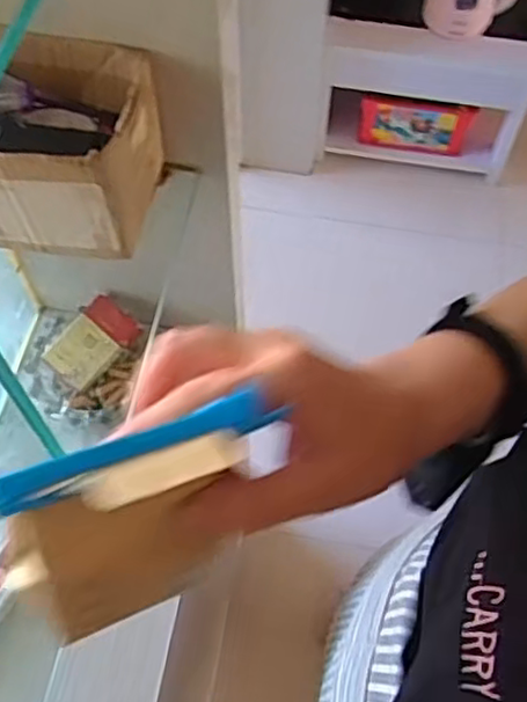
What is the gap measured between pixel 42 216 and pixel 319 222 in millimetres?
1249

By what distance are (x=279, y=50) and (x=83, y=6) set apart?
112.0 cm

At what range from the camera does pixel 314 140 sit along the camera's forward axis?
5.455ft

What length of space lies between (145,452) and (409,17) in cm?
153.1

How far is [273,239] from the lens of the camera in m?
1.727

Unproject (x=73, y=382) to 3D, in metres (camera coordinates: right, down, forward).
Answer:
(-0.187, 0.029, 0.734)

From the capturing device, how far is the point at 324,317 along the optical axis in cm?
188.7

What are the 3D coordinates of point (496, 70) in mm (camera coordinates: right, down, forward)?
(491, -592, 1465)

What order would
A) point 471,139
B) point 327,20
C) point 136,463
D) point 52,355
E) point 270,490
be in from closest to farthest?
1. point 136,463
2. point 270,490
3. point 52,355
4. point 327,20
5. point 471,139

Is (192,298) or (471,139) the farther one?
(471,139)

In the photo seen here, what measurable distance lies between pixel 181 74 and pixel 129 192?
9.0 cm

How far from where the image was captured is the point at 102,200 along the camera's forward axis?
18.18 inches

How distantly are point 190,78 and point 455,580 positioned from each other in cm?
35.2

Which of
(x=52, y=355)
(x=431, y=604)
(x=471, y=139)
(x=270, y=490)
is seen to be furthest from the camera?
(x=471, y=139)

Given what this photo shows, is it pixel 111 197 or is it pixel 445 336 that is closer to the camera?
pixel 445 336

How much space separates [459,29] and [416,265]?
0.566m

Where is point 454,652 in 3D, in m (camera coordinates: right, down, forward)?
(0.089, 0.138, 0.350)

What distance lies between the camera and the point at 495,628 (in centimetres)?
33.3

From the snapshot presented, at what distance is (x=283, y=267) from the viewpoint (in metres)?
1.780

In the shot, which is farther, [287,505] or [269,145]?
[269,145]

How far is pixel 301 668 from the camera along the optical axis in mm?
1287

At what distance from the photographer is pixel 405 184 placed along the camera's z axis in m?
1.682

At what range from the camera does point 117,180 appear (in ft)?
1.495
